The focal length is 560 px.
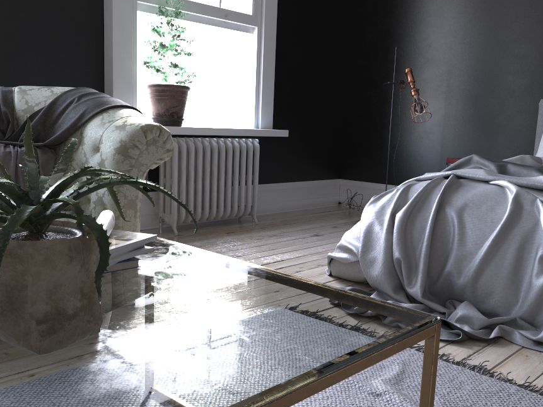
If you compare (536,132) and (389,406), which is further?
(536,132)

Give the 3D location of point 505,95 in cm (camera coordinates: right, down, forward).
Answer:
(230, -106, 551)

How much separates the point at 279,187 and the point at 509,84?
2531mm

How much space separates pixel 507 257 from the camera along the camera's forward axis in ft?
9.11

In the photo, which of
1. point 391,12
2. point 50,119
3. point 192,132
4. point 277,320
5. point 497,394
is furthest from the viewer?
point 391,12

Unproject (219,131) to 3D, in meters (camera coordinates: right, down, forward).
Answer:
(-0.47, -0.65, 5.08)

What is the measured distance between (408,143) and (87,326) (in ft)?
18.7

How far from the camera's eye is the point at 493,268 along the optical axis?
2.79m

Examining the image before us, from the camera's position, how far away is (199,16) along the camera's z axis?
16.6 feet

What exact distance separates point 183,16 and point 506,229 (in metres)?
3.19

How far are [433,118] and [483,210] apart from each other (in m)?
3.26

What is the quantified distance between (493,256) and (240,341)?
7.05ft

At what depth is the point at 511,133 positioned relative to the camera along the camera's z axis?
5.49 meters

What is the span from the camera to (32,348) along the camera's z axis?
0.90 meters

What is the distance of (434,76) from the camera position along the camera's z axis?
6007 mm

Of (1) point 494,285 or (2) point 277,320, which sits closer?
(2) point 277,320

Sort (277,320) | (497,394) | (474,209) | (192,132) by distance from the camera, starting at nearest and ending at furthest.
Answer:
(277,320)
(497,394)
(474,209)
(192,132)

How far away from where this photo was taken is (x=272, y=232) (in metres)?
5.02

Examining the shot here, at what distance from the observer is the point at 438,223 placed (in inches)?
121

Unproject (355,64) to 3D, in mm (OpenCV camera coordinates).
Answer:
(1000, -1657, 6699)

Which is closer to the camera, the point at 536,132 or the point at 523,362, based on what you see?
the point at 523,362

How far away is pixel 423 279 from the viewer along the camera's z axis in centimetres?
289

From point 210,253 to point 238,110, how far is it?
14.4 ft
